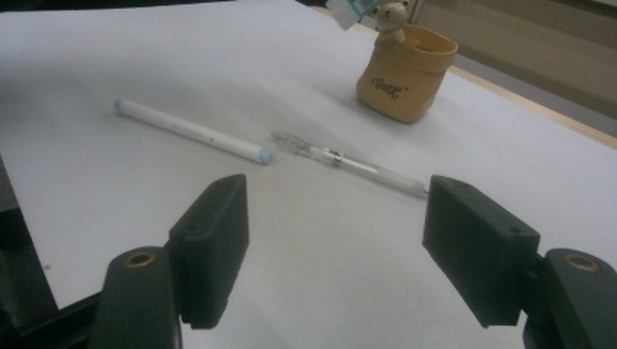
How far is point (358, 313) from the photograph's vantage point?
6.89 inches

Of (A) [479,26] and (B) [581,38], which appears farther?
(A) [479,26]

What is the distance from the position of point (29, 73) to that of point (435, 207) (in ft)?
1.243

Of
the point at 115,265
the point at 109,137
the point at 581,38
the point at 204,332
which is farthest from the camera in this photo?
the point at 581,38

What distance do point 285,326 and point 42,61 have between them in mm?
353

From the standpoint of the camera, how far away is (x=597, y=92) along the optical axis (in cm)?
136.8

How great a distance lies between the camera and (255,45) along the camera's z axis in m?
0.431

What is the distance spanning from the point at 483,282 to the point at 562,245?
224 mm

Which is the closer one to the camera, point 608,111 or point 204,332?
point 204,332

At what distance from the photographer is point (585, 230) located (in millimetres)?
254

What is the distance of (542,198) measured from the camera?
0.910 feet

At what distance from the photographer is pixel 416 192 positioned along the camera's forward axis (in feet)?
0.822

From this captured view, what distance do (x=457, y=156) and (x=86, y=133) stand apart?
0.327 metres

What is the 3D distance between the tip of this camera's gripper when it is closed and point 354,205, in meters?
0.127

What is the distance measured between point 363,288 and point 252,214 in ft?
0.281

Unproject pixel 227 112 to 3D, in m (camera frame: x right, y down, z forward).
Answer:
(-0.076, -0.059, 0.301)

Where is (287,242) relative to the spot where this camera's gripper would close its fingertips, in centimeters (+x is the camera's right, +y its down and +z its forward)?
(-2.2, 3.7, 9.0)

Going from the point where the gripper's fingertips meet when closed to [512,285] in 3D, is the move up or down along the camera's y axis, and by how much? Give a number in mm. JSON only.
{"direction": "down", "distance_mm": 18}

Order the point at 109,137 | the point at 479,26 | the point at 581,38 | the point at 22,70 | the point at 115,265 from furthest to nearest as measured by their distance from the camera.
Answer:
1. the point at 479,26
2. the point at 581,38
3. the point at 22,70
4. the point at 109,137
5. the point at 115,265

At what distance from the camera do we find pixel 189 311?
71mm

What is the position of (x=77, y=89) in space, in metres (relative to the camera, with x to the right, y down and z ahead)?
(-0.213, -0.079, 0.291)

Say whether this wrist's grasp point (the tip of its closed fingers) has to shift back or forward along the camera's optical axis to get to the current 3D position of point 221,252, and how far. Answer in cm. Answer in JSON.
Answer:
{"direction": "back", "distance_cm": 3.7}

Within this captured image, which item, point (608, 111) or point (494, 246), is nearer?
point (494, 246)

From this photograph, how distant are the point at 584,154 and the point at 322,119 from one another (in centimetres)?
29.4

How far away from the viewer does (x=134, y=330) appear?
0.048m

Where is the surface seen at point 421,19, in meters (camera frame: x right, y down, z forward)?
(0.611, -0.837, 1.698)

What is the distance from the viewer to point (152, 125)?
0.269 m
